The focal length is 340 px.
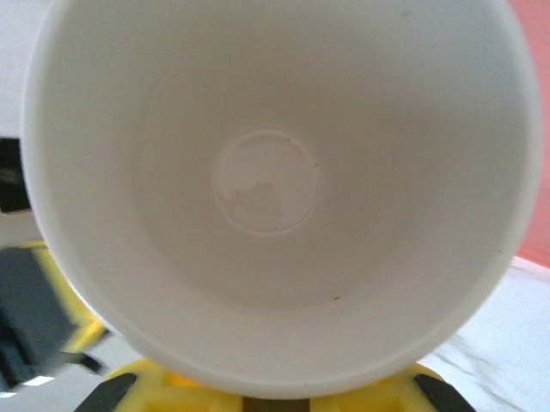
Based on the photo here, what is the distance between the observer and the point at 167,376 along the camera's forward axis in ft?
0.206

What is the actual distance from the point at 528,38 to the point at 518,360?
10.52 inches

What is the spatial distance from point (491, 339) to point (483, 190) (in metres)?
0.273

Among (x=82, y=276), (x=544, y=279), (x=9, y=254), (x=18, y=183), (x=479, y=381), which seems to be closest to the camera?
(x=82, y=276)

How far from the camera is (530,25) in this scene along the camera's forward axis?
0.948 feet

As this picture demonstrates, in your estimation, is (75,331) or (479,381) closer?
(75,331)

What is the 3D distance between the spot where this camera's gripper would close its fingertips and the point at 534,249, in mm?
260

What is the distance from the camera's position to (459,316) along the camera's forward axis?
5.6 centimetres

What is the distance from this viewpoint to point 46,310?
0.485 feet

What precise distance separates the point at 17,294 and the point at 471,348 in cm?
32.3

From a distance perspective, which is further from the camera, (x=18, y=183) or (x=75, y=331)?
(x=18, y=183)

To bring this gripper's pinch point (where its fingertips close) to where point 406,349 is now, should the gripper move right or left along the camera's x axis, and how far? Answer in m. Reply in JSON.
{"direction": "right", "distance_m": 0.021}

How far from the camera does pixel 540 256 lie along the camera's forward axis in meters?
0.254

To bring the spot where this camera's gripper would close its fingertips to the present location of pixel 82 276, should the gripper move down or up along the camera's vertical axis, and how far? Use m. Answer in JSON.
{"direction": "up", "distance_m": 0.025}

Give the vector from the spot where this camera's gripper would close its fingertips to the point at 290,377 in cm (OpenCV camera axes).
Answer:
(0.2, -0.9, -3.9)

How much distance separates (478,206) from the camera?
0.217ft

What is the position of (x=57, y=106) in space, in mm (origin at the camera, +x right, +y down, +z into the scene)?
(-39, -19, 61)

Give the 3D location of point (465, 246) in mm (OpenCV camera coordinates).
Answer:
(37, 7, 65)

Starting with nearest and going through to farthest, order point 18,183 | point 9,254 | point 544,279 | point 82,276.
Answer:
point 82,276
point 9,254
point 18,183
point 544,279

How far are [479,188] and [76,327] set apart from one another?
0.164 metres

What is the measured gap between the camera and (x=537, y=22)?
0.284m

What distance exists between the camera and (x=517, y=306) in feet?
0.867

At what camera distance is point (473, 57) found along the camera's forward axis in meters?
0.065

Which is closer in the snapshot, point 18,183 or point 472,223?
point 472,223

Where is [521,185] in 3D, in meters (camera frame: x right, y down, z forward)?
(0.043, -0.004, 0.058)

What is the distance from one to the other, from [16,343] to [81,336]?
0.031 m

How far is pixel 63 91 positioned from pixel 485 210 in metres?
0.082
